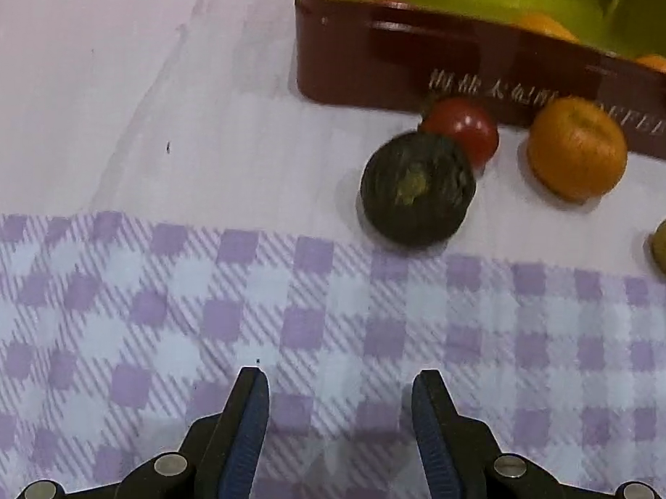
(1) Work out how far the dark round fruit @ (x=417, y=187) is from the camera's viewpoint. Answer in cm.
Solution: 13.5 centimetres.
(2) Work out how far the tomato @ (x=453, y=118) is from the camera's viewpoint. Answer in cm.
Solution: 14.8 centimetres.
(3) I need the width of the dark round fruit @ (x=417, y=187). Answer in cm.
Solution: 3.5 centimetres.
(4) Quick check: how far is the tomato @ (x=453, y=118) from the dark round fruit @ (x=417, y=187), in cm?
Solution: 3.4 centimetres.
